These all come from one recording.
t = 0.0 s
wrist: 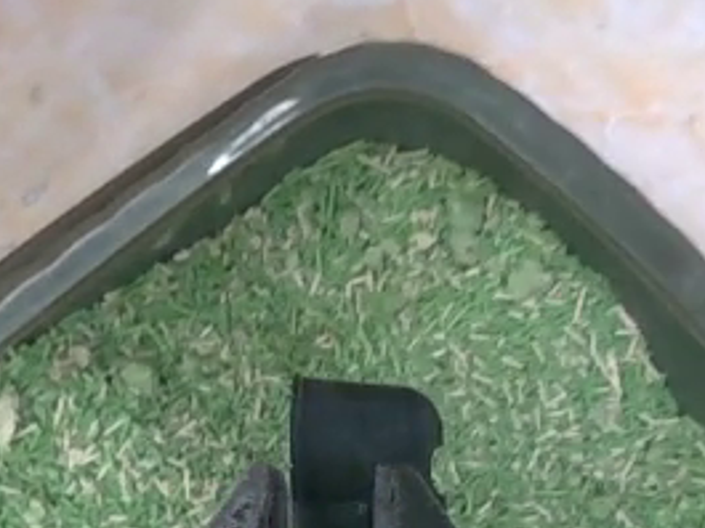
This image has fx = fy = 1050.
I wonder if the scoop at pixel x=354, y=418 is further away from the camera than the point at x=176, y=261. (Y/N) N
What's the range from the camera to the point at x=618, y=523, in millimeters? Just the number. 341
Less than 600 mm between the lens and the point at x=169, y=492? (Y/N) Y
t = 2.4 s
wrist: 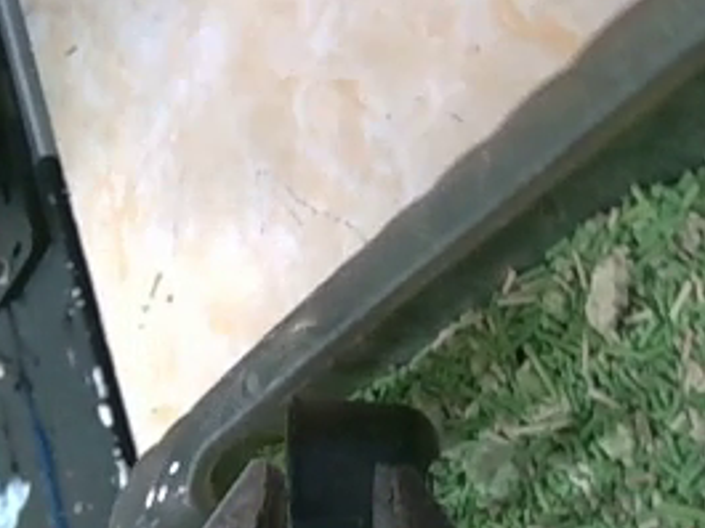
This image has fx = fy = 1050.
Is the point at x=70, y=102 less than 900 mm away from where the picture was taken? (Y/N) Y
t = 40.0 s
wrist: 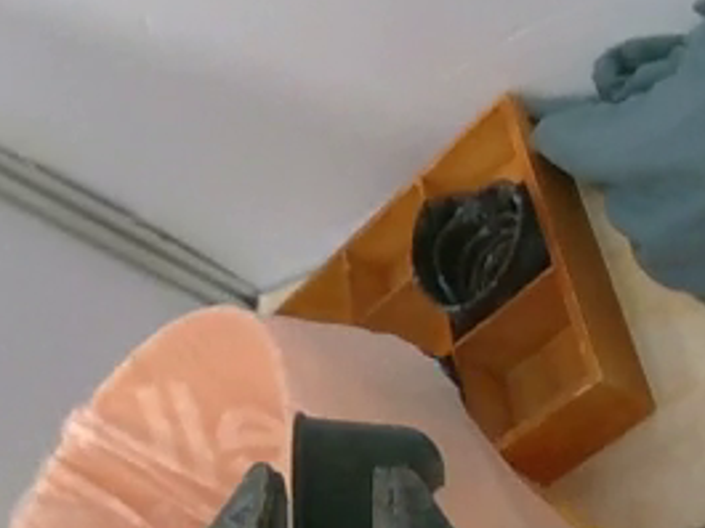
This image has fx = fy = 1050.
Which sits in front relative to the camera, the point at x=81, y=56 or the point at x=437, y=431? point at x=437, y=431
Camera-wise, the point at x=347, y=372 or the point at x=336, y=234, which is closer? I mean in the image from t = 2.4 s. point at x=347, y=372
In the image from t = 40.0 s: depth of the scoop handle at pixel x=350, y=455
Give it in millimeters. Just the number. 173
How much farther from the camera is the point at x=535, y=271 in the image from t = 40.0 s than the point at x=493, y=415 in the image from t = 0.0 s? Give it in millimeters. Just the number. 263
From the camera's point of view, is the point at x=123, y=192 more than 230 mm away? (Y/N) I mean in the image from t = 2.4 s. Y
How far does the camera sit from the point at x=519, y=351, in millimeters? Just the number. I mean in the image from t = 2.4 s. 232
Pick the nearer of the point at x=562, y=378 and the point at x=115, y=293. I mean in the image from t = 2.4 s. point at x=562, y=378
